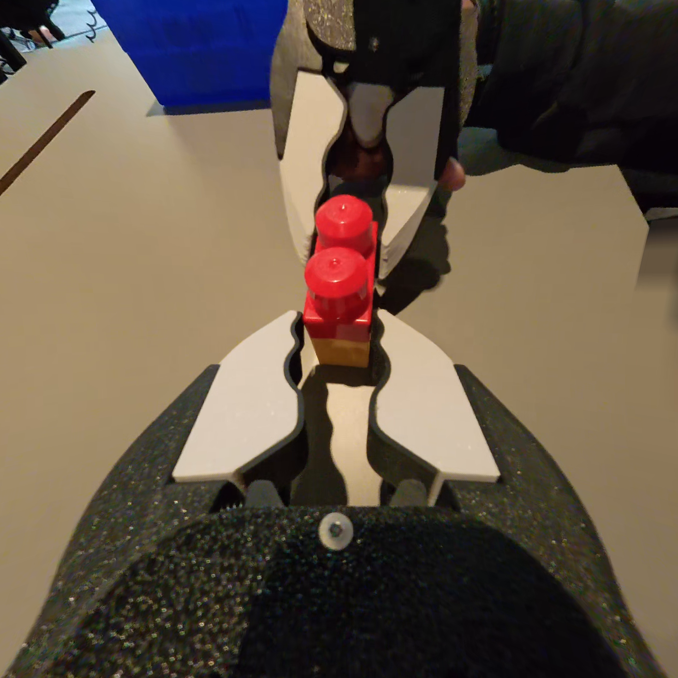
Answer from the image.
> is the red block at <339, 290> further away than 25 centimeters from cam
No
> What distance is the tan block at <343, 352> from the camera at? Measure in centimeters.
Around 15.4 centimeters.
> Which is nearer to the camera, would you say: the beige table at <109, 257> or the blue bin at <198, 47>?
The beige table is closer to the camera.
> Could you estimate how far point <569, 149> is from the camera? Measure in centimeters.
Point <569, 149> sits about 22.8 centimeters away.
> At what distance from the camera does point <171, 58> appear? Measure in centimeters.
30.2 centimeters.
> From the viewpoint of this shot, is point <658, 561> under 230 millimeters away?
Yes
